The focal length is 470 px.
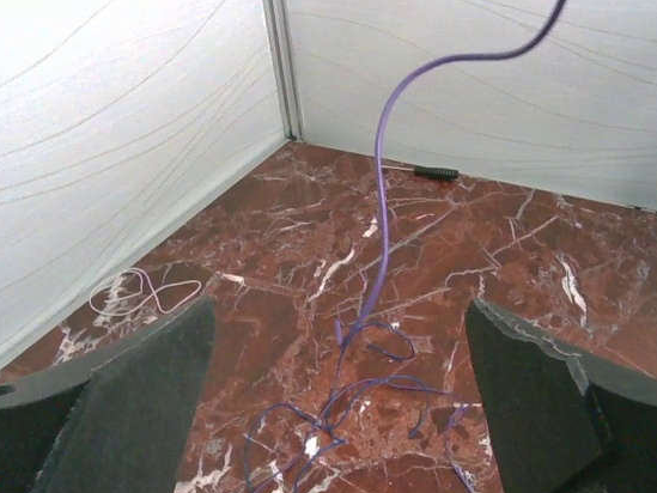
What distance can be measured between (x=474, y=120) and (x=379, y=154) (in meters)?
0.182

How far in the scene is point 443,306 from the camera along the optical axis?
559mm

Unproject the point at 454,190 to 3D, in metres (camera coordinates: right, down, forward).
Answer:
(0.202, -0.089, 0.746)

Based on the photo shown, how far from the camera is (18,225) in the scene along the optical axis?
0.552 meters

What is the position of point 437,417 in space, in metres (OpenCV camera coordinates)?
(0.106, 0.166, 0.450)

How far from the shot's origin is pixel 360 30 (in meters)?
0.795

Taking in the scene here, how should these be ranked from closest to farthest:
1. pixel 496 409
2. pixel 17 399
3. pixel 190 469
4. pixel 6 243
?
pixel 17 399 < pixel 496 409 < pixel 190 469 < pixel 6 243

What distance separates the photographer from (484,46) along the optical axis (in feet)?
2.314

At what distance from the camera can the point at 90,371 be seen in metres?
0.094

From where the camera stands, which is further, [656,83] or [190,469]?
[656,83]

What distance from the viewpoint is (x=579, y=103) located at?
26.78 inches

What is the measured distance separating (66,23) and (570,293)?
665mm

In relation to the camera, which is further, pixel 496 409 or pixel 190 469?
pixel 190 469

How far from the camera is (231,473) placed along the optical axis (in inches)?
16.79

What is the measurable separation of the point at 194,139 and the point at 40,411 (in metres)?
0.735

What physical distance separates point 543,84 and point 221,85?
0.511m

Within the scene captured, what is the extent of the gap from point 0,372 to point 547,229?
0.716m

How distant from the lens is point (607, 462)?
75 millimetres

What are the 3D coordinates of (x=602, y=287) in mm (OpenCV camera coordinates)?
(333, 50, 555)

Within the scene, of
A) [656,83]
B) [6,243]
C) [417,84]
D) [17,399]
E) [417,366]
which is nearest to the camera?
[17,399]

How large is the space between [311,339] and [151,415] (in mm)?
432

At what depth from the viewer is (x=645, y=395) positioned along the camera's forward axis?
0.231ft

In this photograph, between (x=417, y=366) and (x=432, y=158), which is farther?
(x=432, y=158)
